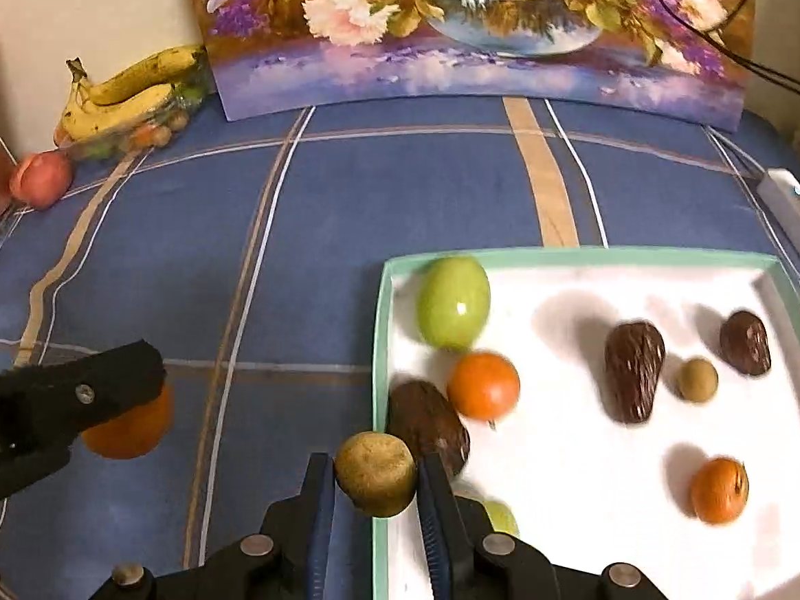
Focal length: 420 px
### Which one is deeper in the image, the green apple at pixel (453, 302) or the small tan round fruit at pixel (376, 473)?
green apple

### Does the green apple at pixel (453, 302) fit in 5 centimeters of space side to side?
yep

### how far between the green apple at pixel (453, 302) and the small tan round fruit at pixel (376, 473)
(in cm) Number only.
11.4

